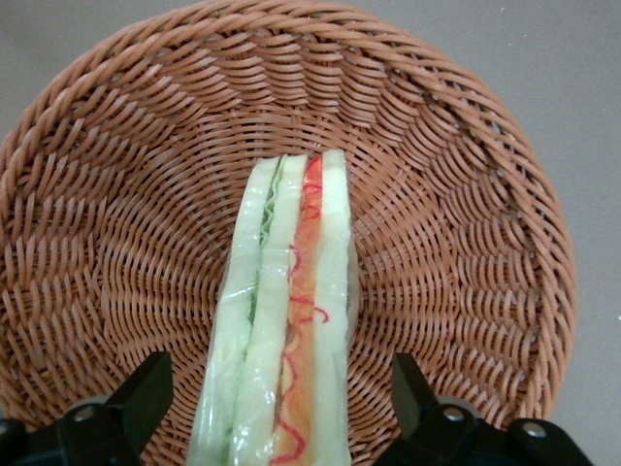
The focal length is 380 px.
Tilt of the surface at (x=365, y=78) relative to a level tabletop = 62 deg
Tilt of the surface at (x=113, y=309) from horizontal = 8 deg
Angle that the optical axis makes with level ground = 81 deg
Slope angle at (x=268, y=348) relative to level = 43 deg
